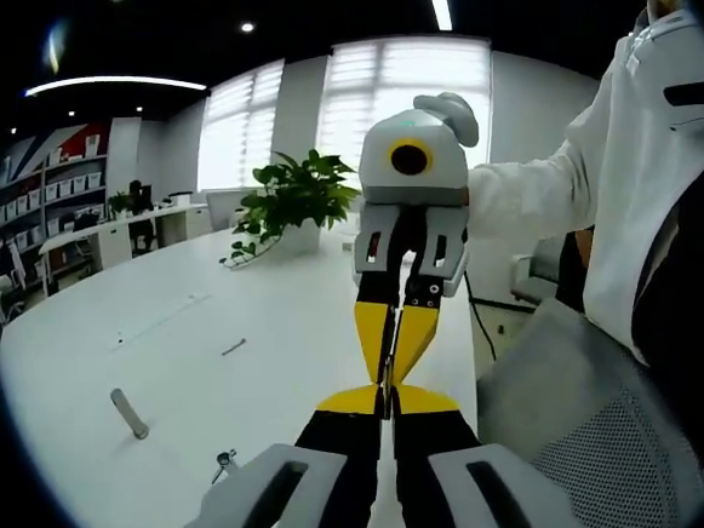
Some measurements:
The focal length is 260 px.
- Estimate the camera's range to the point at 599,332. Report lengths in centimeters. A rough figure will do.
= 16
- What's the distance to the point at 581,213 from the camera position? Report lengths in centimeters. A rough figure will do.
= 22
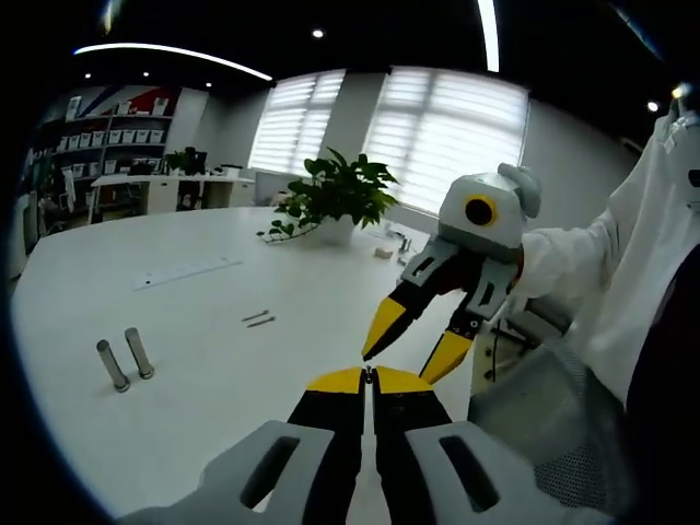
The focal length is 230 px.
- Estimate the camera's range to the point at 447,376. Report lengths in centimeters. A rough figure will do.
= 34
- What's the distance to the point at 195,261 from the camera position? Report lengths in centimeters. A rough figure will do.
= 45
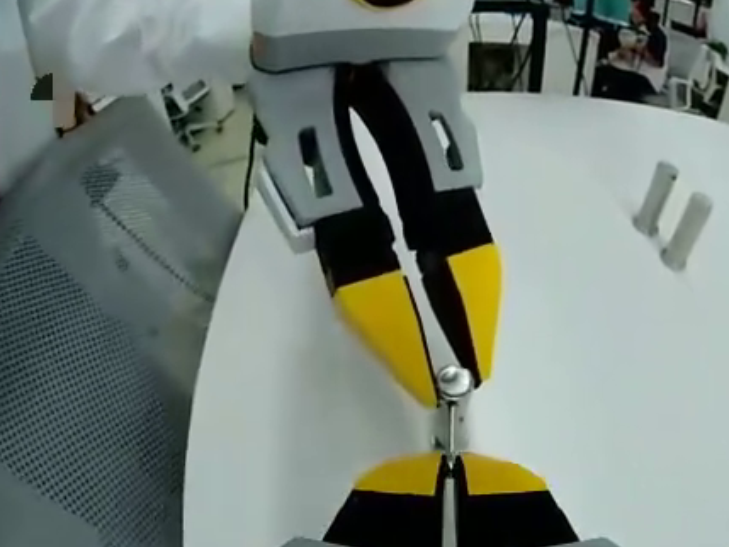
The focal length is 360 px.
- Estimate the camera's range to the point at 396,439. Report lengths in centimeters. A rough figure will do.
= 17
- What's the distance to the point at 274,490 from the camera position? Report lengths in centimeters. A rough figure will do.
= 15
